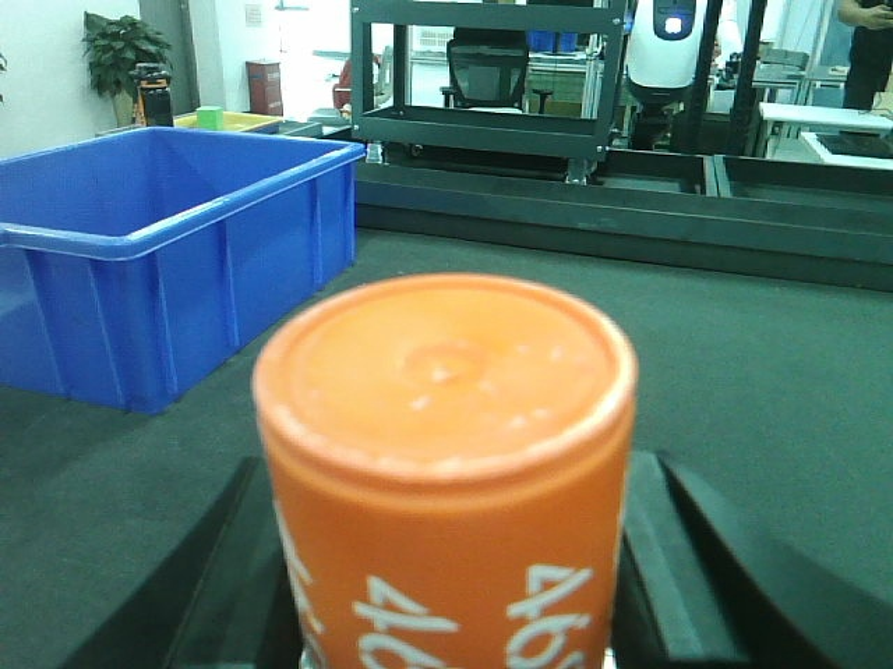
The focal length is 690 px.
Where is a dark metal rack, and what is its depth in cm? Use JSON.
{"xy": [489, 133], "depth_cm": 181.5}
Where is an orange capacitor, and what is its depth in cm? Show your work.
Position in the image: (444, 378)
Edges: (269, 471), (628, 471)
Size in the image = 628 - 269 = 359 px
Real size ≈ 4.1 cm
Depth = focal length · real size / size in the image = 690 · 4.1 / 359 = 7.9 cm
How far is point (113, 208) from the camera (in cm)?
95.9
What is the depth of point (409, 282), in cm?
9.8
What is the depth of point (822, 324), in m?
0.851
